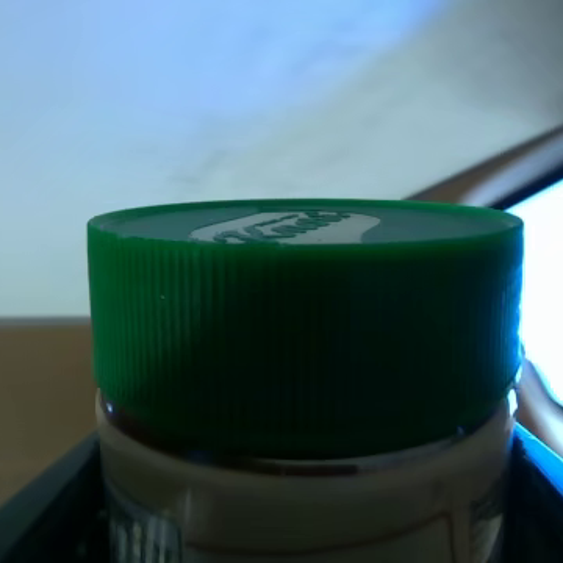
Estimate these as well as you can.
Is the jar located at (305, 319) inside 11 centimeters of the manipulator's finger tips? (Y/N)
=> Y
